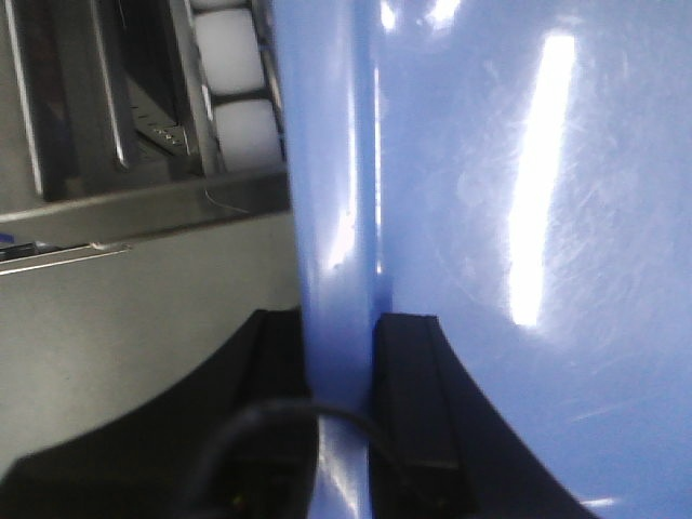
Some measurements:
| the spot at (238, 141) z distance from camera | 238 mm |
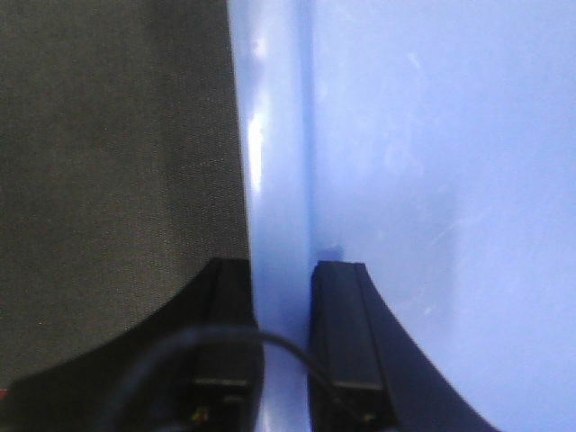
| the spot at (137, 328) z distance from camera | 79 mm |
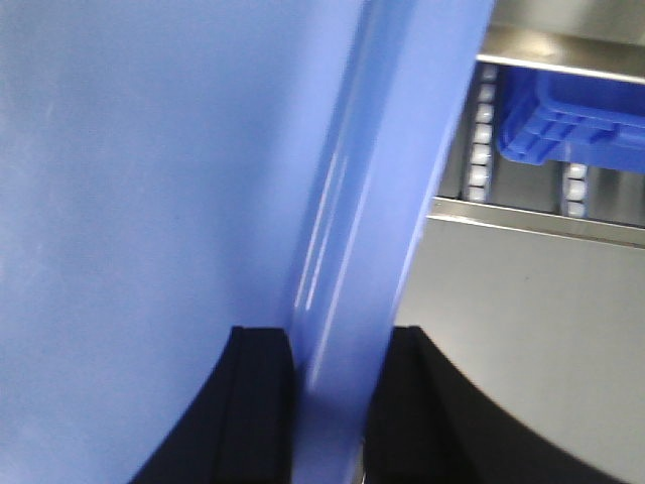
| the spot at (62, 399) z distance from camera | 154 mm |
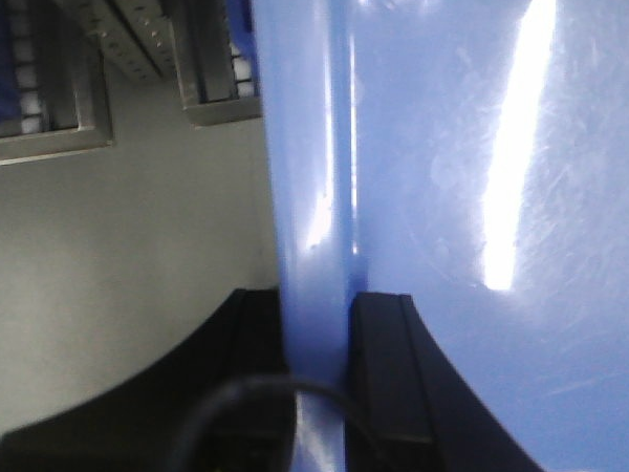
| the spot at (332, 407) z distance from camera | 97 mm |
